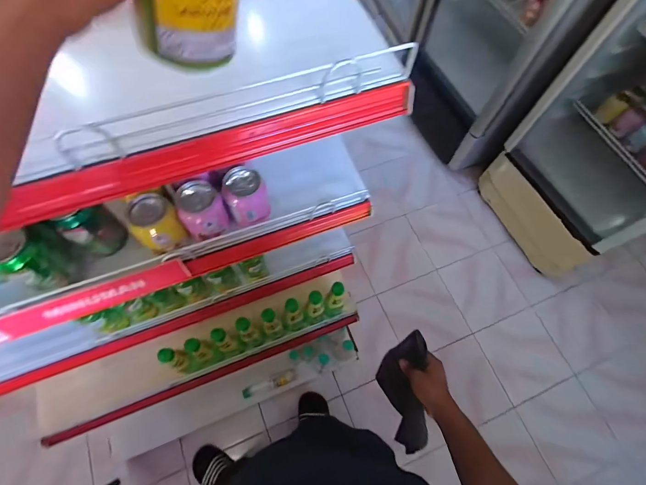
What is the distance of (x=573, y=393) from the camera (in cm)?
127.9

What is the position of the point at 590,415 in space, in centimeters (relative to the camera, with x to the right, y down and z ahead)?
(96.4, 62.5, 123.9)

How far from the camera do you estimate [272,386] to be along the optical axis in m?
1.179

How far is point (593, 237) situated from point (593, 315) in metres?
0.383

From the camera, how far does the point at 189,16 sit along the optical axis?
0.203 m

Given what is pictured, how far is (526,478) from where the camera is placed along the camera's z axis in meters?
1.205

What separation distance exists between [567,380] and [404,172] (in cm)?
106.0

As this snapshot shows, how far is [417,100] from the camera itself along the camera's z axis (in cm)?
161.5

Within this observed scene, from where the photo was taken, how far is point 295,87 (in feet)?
1.096

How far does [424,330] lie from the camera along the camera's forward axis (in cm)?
138.2

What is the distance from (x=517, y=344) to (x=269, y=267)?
1.089 meters

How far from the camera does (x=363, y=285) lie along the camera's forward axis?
147.0 centimetres

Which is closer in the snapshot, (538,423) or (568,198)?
(538,423)

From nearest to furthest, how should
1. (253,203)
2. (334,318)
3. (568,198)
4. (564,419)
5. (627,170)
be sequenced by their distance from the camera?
(253,203)
(334,318)
(627,170)
(564,419)
(568,198)

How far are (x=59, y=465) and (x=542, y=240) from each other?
75.20 inches

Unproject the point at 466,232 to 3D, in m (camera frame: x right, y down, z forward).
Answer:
(0.637, -0.044, 1.522)

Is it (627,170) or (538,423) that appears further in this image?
(538,423)

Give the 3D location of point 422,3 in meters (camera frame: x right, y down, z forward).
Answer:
(0.399, -0.958, 1.381)

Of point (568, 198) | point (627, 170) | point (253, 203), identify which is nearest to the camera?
point (253, 203)

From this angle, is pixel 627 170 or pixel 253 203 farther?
pixel 627 170

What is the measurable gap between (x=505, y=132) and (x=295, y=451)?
1.364 meters

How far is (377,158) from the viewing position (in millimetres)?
1682

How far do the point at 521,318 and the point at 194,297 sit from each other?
1266mm
